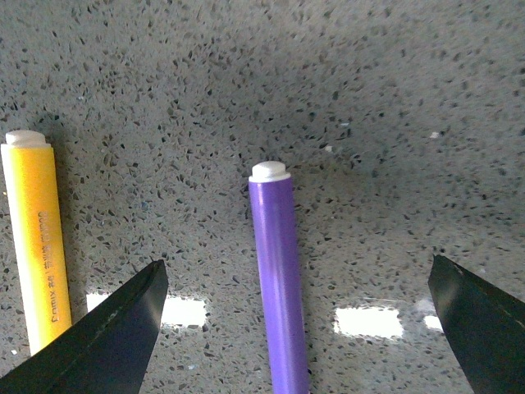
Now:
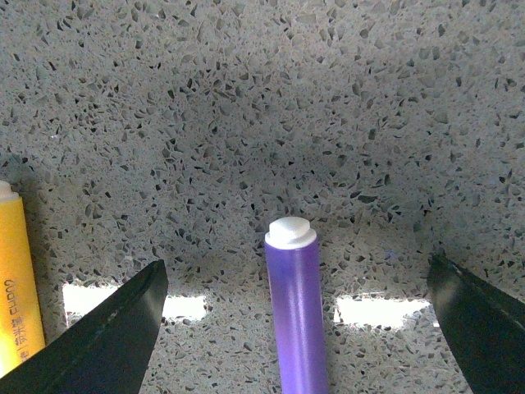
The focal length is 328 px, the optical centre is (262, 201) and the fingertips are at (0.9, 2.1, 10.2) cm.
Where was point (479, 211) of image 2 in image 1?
[425, 160]
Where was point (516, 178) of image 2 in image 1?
[453, 132]
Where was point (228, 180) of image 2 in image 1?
[220, 133]
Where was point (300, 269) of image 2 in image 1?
[276, 201]
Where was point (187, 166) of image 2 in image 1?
[187, 121]
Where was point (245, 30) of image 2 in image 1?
[234, 12]
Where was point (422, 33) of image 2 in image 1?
[373, 14]
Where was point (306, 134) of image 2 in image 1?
[282, 95]
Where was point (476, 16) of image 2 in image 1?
[414, 1]
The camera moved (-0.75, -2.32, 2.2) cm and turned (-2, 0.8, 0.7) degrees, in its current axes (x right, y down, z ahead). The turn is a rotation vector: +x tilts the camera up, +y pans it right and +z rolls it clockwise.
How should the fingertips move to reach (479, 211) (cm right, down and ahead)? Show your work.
In image 1: (425, 160)
Lens distortion: small
Without the rotation = (425, 160) rotated by (2, -0.8, -0.7) degrees = (420, 147)
Parallax in y = 147 - 211 = -64 px
Pixels from centre = 147 - 201 = -54 px
Depth = (focal length · move down - pixels from centre · move ahead) / parallax = (328 · (-2.32) - (-54) · 2.2) / (-64) = (-760.96 - (-118.8)) / (-64) = -642.16 / (-64) = 10.0 cm
Right of the camera = (x - centre x) · depth / focal length = (479 - 262) · 10.0 / 328 = 6.6 cm
Down from the camera = (y - centre y) · depth / focal length = (211 - 201) · 10.0 / 328 = 0.3 cm
From the fingertips = (right, down, depth) - fingertips = (6.6, 0.3, 10.0) - (0.9, 2.1, 10.2) = (5.7, -1.8, -0.2) cm
Is that point where the fingertips would close? no
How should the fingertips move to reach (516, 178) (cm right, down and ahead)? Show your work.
In image 1: (453, 132)
Lens distortion: small
Without the rotation = (453, 132) rotated by (2, -0.8, -0.7) degrees = (448, 118)
Parallax in x = 448 - 516 = -68 px
Pixels from centre = 448 - 262 = 186 px
Depth = (focal length · move right - pixels from centre · move ahead) / parallax = (328 · (-0.75) - 186 · 2.2) / (-68) = (-246 - 409.2) / (-68) = -655.2 / (-68) = 9.6 cm
Right of the camera = (x - centre x) · depth / focal length = (516 - 262) · 9.6 / 328 = 7.4 cm
Down from the camera = (y - centre y) · depth / focal length = (178 - 201) · 9.6 / 328 = -0.7 cm
From the fingertips = (right, down, depth) - fingertips = (7.4, -0.7, 9.6) - (0.9, 2.1, 10.2) = (6.5, -2.8, -0.6) cm
Is that point where the fingertips would close? no
